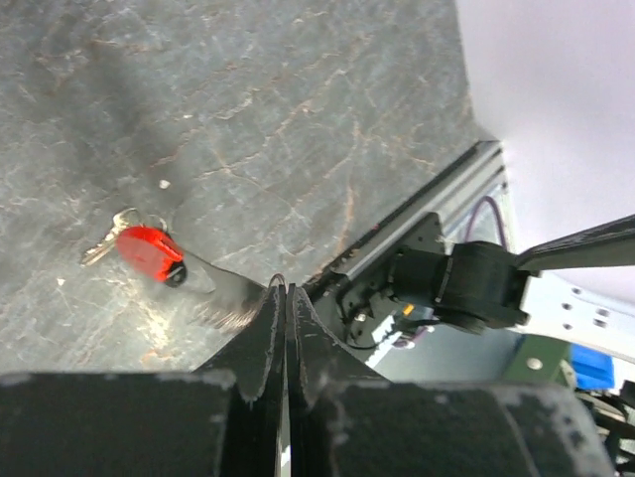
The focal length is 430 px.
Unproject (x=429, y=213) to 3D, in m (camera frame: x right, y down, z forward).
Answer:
(0.144, -0.033, 0.569)

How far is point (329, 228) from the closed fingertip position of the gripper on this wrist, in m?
0.300

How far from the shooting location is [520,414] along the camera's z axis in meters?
0.032

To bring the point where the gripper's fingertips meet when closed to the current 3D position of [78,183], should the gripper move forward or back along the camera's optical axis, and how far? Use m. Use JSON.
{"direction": "forward", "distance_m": 0.126}

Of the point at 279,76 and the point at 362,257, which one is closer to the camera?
the point at 279,76

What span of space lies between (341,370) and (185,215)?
279 millimetres

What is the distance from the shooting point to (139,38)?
0.957 feet

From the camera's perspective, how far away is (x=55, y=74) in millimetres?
258

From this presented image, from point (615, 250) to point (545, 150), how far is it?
54.2cm

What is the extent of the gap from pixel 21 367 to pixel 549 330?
1.403 feet

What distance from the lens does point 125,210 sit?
0.298 metres

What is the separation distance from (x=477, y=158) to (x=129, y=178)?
0.513 metres

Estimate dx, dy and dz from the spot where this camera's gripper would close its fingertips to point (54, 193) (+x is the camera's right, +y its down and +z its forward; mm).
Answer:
(-159, -48, 116)

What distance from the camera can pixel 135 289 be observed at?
31.0 centimetres

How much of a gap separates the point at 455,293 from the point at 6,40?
1.318ft

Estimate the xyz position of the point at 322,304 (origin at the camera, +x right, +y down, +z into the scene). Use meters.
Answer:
(0.005, 0.069, 0.452)

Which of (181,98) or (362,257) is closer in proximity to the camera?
(181,98)

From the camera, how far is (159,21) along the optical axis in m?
0.300

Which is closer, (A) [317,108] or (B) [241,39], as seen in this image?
(B) [241,39]

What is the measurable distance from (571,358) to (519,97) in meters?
0.536

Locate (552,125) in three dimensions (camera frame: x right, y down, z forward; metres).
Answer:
(0.328, -0.158, 0.618)

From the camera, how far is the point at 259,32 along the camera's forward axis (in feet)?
1.182

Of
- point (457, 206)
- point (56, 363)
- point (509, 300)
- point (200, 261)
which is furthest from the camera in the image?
point (457, 206)

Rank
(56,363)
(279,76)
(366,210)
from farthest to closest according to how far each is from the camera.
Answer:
(366,210), (279,76), (56,363)

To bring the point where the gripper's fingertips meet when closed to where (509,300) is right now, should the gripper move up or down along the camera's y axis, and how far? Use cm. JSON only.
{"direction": "down", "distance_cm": 3.9}

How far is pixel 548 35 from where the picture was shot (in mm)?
561

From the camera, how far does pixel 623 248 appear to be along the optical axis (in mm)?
162
